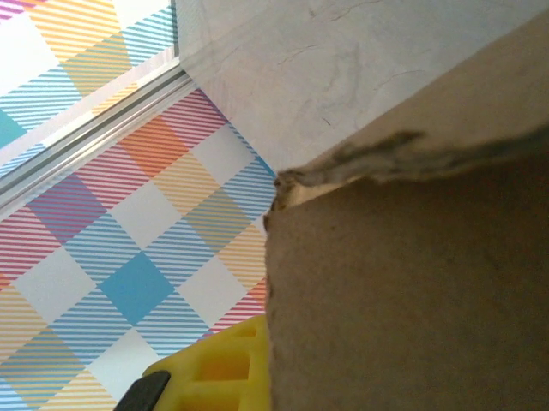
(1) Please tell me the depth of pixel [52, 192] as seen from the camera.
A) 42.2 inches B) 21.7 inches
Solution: B)
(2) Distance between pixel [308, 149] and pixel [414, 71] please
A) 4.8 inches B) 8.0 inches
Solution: B)
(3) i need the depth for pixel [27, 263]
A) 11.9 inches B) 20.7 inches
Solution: B)
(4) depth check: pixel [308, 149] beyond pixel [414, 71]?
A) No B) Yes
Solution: B)
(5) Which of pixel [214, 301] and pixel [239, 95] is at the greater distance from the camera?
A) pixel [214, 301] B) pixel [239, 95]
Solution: A)
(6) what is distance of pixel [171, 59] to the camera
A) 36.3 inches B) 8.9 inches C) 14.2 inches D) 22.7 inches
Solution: D)
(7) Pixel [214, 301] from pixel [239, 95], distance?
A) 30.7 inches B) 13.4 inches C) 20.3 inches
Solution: B)
